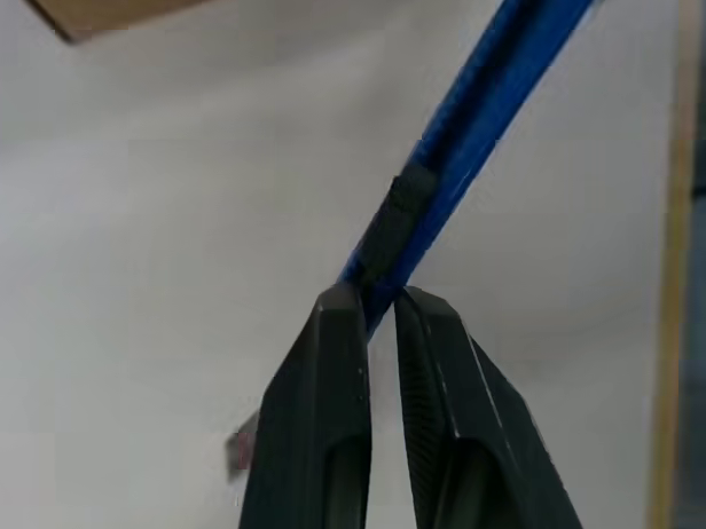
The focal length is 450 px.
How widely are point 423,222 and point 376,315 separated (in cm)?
2.4

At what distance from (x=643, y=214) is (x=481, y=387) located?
77 millimetres

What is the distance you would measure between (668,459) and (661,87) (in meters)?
0.09

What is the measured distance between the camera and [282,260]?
4.73 inches

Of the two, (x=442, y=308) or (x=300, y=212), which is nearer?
(x=442, y=308)

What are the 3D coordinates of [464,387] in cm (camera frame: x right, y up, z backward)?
(1.6, -1.8, -6.5)

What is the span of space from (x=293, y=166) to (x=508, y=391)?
0.289 ft

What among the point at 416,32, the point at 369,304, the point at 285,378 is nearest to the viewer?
the point at 285,378

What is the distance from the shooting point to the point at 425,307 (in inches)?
3.27

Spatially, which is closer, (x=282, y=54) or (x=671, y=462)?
(x=671, y=462)

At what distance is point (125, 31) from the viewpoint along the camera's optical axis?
0.16 m

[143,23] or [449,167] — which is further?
[143,23]

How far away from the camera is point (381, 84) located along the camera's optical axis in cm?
13.3

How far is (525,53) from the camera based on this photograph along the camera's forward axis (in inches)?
3.02

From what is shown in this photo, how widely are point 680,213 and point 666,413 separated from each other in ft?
0.16

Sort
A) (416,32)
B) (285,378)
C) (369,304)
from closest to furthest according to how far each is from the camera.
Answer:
1. (285,378)
2. (369,304)
3. (416,32)

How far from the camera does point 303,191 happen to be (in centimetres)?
12.6

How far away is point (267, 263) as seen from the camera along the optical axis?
121 millimetres

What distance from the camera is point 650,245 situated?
11.1cm

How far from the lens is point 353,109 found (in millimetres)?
132

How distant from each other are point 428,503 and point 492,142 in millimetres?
62

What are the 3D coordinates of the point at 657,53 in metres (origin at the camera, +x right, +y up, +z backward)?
(0.082, 0.057, -0.122)

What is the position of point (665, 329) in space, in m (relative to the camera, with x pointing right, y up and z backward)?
(0.073, -0.015, -0.106)
